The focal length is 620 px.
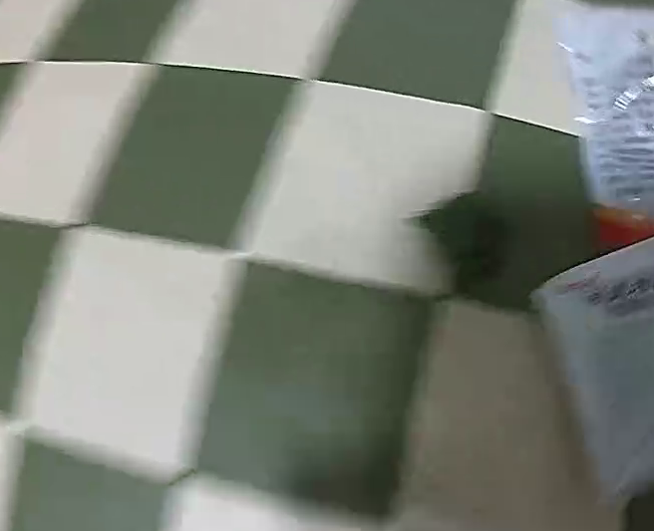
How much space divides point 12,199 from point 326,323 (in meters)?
0.14

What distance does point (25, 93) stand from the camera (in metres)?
0.24

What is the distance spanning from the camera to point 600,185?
0.619 ft

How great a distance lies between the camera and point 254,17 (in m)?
0.23

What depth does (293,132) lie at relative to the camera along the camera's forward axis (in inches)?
8.29

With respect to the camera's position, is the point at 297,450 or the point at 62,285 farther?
the point at 62,285

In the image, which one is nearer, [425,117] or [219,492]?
[219,492]

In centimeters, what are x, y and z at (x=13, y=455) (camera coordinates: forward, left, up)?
(18.8, 11.4, -5.7)

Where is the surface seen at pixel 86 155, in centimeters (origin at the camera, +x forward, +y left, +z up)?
(22.2, 9.5, 4.5)

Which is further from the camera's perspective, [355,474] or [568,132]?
[568,132]

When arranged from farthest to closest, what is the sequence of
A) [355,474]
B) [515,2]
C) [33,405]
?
[515,2] > [33,405] > [355,474]

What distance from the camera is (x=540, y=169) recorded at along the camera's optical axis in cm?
19.4

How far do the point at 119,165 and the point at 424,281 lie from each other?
0.396 ft

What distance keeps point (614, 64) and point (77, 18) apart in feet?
0.76

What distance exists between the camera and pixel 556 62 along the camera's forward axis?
20.8 centimetres

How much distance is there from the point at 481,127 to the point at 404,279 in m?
0.06

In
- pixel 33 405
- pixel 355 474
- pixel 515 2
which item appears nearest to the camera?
pixel 355 474

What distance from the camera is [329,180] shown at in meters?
0.20

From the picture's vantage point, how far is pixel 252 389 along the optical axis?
18.2cm

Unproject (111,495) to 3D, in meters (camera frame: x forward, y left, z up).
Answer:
(0.178, 0.073, -0.067)

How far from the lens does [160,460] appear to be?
17.9 centimetres

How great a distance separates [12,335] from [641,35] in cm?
25.9

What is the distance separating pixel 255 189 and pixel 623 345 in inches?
5.08
